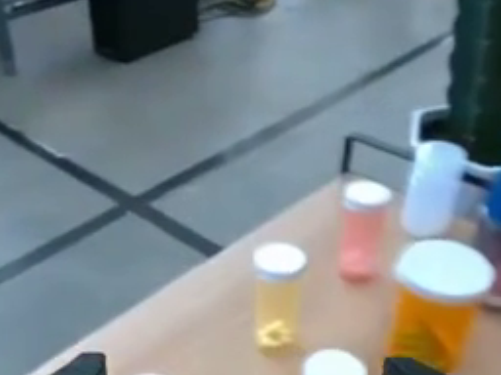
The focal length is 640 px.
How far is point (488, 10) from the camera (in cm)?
51.1
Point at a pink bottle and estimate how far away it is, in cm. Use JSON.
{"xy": [366, 196], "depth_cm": 38.3}
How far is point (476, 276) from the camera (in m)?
0.311
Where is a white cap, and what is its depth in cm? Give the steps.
Position in the image: (445, 272)
Opposite edges: (400, 256), (490, 286)
Size in pixels = sqrt((490 - 400)^2 + (286 - 256)^2) = 95 px
Actual size ≈ 4.5 cm
Depth = focal length * actual size / size in pixels = 640 * 4.5 / 95 = 30.3 cm
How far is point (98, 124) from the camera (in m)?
2.863
